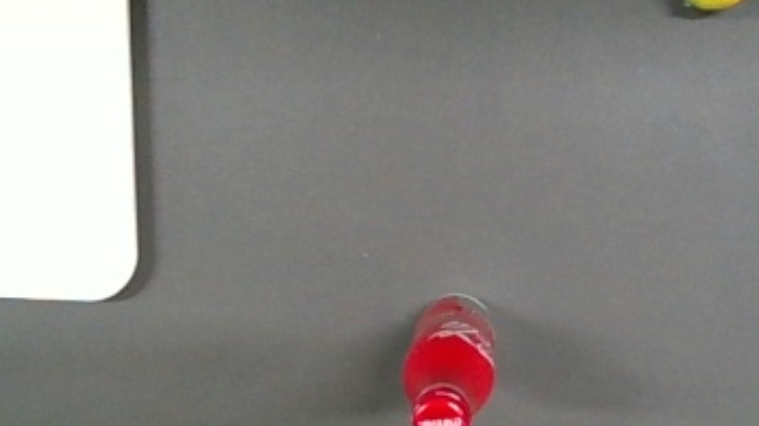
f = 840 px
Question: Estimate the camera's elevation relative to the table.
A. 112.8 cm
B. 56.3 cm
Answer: B.

